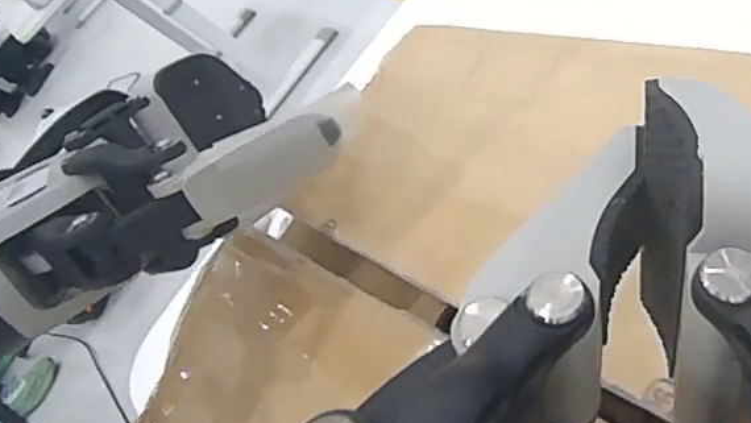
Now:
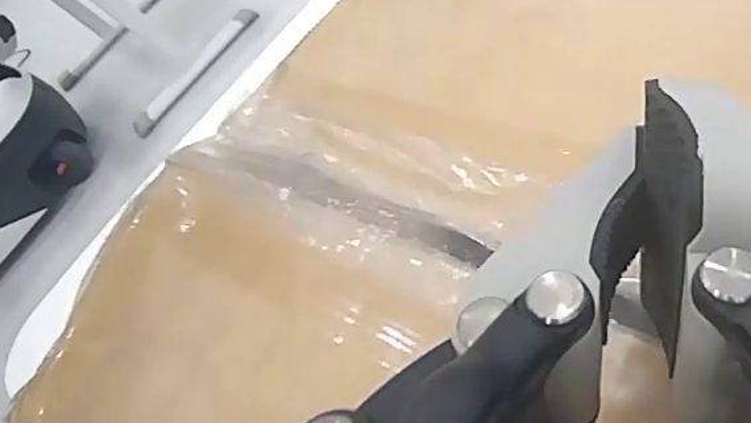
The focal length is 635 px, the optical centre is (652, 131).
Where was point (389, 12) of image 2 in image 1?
[415, 89]
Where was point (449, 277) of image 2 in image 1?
hidden
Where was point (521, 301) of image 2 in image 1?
on the gripper
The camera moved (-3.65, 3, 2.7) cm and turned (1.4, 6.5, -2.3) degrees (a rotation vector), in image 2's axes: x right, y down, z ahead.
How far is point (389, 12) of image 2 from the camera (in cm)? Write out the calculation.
Same point in image 1: (415, 89)
Lens distortion: small
Corrected for the turn = (415, 89) rotated by (-1.4, -6.5, 2.3) degrees = (331, 91)
Disparity in y = 91 - 12 = 79 px
Pixels from centre = 91 - 131 = -40 px
Depth = (focal length · move down - pixels from centre · move ahead) / disparity = (635 · 3 - (-40) · 2.7) / 79 = (1905 - (-108)) / 79 = 2013 / 79 = 25.5 cm
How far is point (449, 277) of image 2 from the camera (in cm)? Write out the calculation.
Same point in image 1: hidden, so can't triangulate
Depth ≈ 16.9 cm
